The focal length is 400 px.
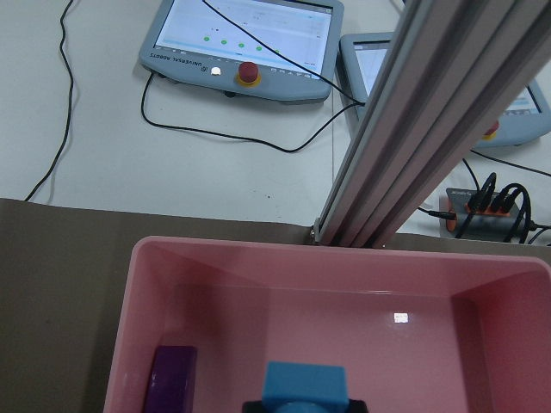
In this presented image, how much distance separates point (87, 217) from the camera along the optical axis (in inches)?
16.37

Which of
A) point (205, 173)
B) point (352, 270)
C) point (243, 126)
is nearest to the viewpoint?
point (352, 270)

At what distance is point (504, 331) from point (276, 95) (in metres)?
0.42

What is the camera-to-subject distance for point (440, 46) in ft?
0.59

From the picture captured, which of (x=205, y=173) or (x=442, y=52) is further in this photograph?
(x=205, y=173)

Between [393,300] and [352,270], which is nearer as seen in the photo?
[352,270]

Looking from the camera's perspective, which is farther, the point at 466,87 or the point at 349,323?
the point at 349,323

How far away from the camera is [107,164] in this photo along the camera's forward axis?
56.5cm

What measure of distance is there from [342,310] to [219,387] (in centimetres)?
13.4

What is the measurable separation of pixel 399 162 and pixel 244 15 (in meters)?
0.53

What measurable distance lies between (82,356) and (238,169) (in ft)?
1.03

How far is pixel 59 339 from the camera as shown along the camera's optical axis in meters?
0.36

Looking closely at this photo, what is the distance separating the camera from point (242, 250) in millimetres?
315

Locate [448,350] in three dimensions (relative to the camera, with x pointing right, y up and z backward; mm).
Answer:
(164, -135, -380)

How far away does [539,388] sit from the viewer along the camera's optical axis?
0.31 meters

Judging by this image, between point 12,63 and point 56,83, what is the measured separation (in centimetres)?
8.5

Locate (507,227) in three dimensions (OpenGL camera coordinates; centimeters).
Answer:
(30.2, -2.4, -52.2)

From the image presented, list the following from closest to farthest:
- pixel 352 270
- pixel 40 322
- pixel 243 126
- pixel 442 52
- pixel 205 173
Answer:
pixel 442 52, pixel 352 270, pixel 40 322, pixel 205 173, pixel 243 126

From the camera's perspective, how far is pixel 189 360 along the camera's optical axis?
0.34 metres

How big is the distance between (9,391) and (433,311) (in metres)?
0.40

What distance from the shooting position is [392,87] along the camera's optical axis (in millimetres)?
203

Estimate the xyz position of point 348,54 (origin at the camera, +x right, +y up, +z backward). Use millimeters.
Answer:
(116, 249, -646)

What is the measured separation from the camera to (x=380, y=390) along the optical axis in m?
0.36
